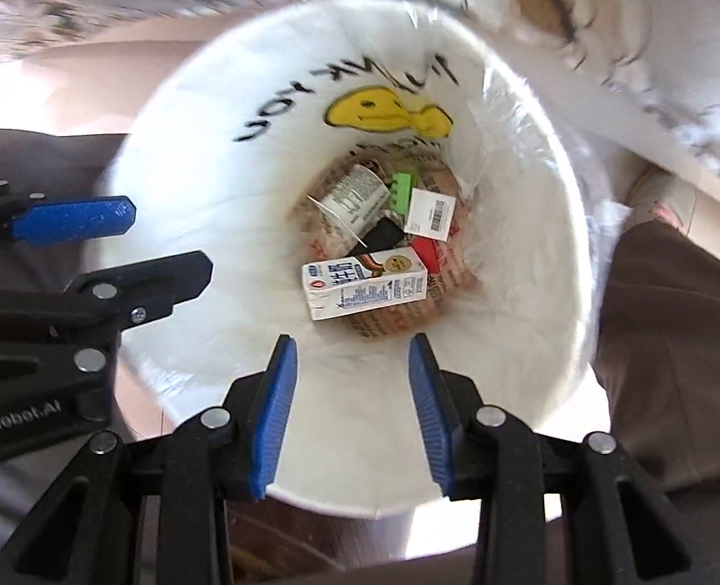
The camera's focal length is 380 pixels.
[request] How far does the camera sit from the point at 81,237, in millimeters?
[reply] 131mm
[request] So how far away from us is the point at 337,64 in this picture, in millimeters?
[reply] 188mm
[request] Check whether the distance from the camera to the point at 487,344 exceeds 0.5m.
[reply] No
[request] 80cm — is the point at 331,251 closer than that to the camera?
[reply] Yes
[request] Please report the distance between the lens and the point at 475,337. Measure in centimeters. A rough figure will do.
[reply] 26cm
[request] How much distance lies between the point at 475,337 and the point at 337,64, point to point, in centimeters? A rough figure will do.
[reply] 20cm
